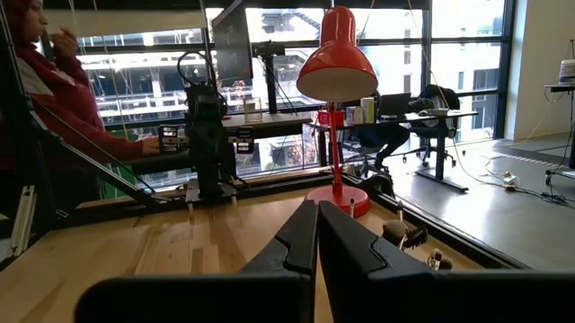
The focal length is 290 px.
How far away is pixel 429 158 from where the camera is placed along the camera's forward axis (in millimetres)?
3698

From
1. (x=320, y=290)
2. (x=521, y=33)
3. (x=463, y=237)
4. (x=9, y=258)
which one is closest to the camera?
(x=320, y=290)

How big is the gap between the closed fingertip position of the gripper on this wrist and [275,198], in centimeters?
64.2

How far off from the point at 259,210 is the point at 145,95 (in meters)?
3.09

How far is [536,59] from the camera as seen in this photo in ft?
13.94

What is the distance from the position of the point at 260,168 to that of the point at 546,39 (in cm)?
456.4

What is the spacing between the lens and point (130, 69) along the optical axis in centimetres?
311.7

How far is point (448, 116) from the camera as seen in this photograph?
2778 millimetres

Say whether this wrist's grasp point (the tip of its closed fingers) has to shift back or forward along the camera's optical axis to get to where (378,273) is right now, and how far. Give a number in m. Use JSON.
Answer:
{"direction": "back", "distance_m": 0.051}

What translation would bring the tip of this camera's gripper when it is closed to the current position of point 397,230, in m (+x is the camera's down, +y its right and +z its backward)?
(0.051, 0.094, -0.181)

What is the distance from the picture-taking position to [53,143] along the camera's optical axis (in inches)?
24.29

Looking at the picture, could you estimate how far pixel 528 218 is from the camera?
7.375 ft

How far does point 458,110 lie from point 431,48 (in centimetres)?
145.6

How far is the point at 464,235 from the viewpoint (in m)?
0.47

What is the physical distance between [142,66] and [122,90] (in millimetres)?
333

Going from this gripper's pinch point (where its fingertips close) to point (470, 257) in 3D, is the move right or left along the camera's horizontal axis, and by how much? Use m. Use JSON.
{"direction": "right", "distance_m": 0.256}

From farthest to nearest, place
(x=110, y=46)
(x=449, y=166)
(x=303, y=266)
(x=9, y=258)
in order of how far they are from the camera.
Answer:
(x=449, y=166) → (x=110, y=46) → (x=9, y=258) → (x=303, y=266)

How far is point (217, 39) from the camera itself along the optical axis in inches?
56.17

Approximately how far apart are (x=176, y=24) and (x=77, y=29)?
91.0cm

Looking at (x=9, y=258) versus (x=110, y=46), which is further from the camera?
(x=110, y=46)

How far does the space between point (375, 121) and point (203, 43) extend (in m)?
2.08

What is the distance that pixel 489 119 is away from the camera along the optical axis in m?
4.51

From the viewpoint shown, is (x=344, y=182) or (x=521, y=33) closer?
(x=344, y=182)

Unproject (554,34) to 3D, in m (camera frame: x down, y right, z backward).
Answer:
(-1.850, 3.820, -4.222)

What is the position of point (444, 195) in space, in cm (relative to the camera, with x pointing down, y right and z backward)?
(33.1, 147.0, -282.0)

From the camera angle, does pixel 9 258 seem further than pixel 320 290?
Yes

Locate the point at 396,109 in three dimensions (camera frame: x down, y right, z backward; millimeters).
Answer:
(-490, 992, -2786)
